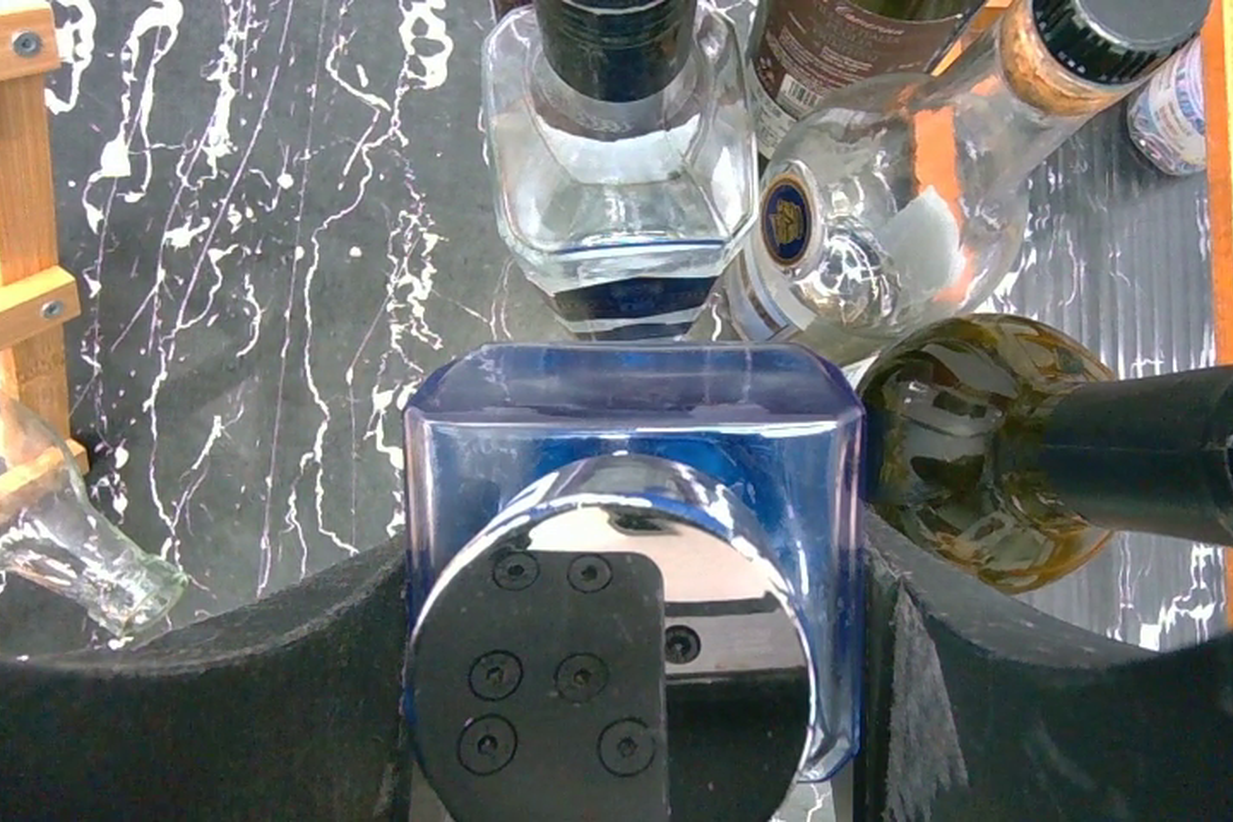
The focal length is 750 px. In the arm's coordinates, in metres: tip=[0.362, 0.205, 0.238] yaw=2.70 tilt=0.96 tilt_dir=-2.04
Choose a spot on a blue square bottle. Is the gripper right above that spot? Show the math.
Blue square bottle: pixel (636, 428)
Spot straight below the gripper: (655, 506)
Error right in the picture ≈ -0.003 m
Error up in the picture ≈ 0.013 m
Picture right, in the arm's axes = (cos(yaw), sin(yaw)) = (cos(2.70), sin(2.70)) = (-0.904, 0.427)
Picture up, in the arm's axes = (-sin(yaw), cos(yaw)) = (-0.427, -0.904)
Move = error right × picture right + error up × picture up = -0.003 × (-0.904, 0.427) + 0.013 × (-0.427, -0.904) = (-0.003, -0.013) m
Goal = tip + move = (0.362, 0.205) + (-0.003, -0.013) = (0.359, 0.192) m
Distance to move = √((-0.003)² + (-0.013)²) = 0.013 m
Lined up (within 0.02 m)? 0.013 < 0.02, so yes
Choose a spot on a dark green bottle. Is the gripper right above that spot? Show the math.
Dark green bottle: pixel (995, 446)
Spot straight below the gripper: (655, 506)
Error right in the picture ≈ 0.075 m
Error up in the picture ≈ 0.012 m
Picture right, in the arm's axes = (cos(yaw), sin(yaw)) = (cos(2.70), sin(2.70)) = (-0.904, 0.427)
Picture up, in the arm's axes = (-sin(yaw), cos(yaw)) = (-0.427, -0.904)
Move = error right × picture right + error up × picture up = 0.075 × (-0.904, 0.427) + 0.012 × (-0.427, -0.904) = (-0.073, 0.021) m
Goal = tip + move = (0.362, 0.205) + (-0.073, 0.021) = (0.289, 0.226) m
Distance to move = √((-0.073)² + 0.021²) = 0.076 m
Lined up (within 0.02 m)? 0.076 ≥ 0.02, so no
